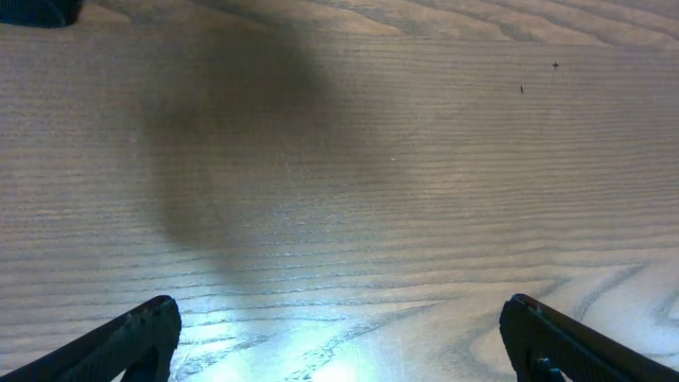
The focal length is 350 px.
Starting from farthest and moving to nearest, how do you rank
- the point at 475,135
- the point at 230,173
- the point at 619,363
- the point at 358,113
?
1. the point at 475,135
2. the point at 358,113
3. the point at 230,173
4. the point at 619,363

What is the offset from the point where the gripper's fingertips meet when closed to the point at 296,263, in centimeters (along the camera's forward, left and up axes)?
(11.2, 2.6, -0.9)

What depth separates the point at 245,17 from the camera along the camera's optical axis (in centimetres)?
20.2

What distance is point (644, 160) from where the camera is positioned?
0.283 meters

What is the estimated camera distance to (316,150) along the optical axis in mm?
211

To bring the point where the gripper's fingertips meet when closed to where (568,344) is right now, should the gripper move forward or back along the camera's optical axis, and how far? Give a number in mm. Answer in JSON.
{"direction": "back", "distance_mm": 25}

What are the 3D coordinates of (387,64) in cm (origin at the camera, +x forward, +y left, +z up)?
(22.5, -3.0, 8.3)

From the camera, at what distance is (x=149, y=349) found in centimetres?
8.0

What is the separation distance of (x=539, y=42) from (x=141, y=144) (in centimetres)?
28.1

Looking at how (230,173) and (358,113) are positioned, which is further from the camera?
(358,113)

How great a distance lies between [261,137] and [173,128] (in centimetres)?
4.8

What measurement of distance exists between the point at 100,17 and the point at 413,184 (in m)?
0.202

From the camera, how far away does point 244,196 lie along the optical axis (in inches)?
7.87

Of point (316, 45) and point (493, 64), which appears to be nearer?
point (316, 45)

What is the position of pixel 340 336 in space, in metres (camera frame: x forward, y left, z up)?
(0.213, 0.001, -0.090)

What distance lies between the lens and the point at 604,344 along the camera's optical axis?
6.9 centimetres

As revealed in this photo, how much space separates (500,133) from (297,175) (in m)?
0.149

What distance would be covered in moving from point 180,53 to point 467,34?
7.42 inches

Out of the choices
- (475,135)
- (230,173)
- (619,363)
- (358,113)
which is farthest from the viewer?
(475,135)

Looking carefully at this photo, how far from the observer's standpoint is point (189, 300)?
191 mm

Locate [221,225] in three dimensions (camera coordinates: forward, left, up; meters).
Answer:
(0.196, 0.069, -0.019)

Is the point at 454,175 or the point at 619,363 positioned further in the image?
the point at 454,175

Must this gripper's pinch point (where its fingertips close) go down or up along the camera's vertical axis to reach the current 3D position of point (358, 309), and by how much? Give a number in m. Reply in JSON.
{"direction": "down", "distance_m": 0.040}

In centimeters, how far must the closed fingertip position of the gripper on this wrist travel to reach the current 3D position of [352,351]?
13.6

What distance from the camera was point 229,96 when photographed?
0.199 m

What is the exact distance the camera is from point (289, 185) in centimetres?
20.7

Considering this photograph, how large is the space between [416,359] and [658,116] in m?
0.286
